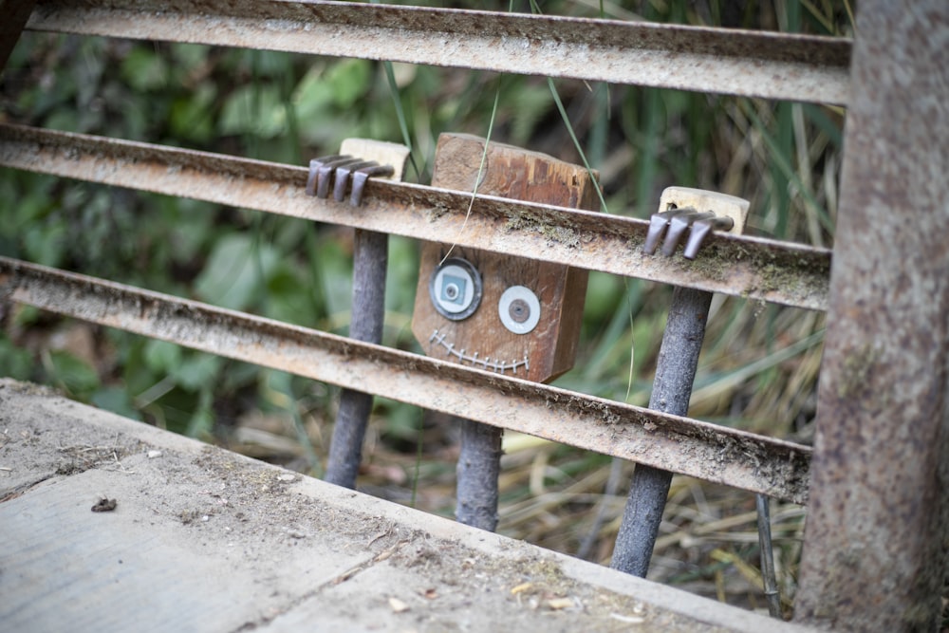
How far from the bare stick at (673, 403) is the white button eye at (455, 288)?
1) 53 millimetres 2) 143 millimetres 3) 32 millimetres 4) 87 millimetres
2)
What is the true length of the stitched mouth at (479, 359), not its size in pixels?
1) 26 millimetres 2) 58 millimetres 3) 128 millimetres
2)
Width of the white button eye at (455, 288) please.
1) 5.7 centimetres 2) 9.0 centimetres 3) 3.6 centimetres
3)
